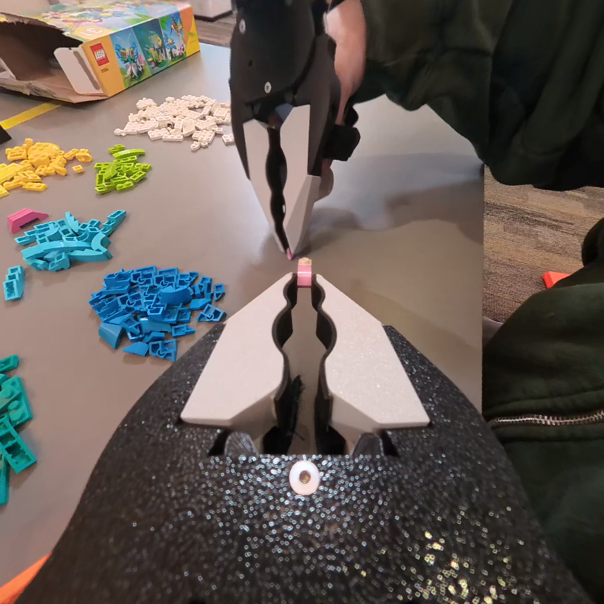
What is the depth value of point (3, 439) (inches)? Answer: about 5.5 in
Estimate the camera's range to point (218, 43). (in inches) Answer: about 103.9 in
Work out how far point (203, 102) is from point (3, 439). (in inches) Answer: about 17.8 in
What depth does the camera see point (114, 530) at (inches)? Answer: about 1.7 in
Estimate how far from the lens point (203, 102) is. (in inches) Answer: about 15.2 in
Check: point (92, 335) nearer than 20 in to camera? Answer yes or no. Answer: yes
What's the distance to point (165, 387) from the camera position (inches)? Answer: about 2.8 in
